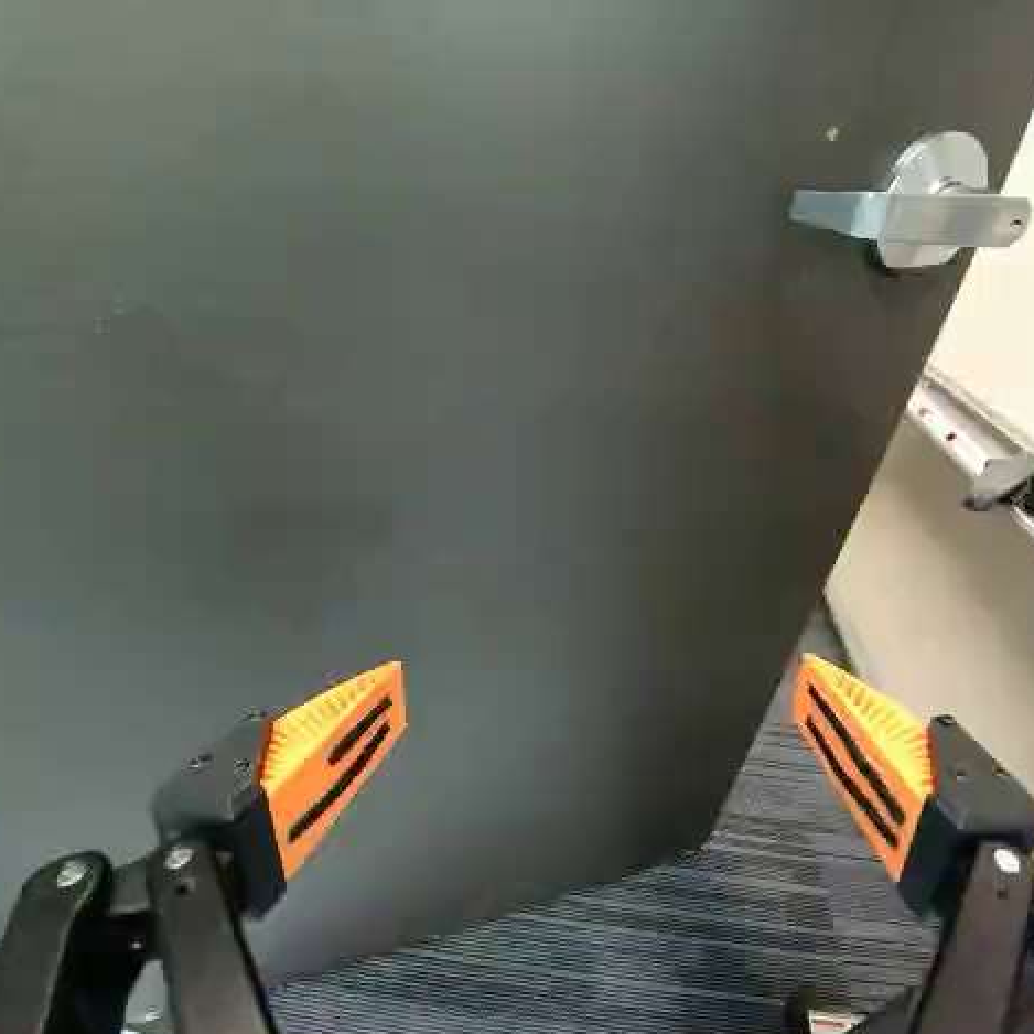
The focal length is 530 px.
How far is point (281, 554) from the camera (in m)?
0.374
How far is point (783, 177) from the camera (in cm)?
32.4
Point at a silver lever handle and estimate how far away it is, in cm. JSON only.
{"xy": [933, 208], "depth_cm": 29.6}
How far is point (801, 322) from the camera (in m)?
0.388
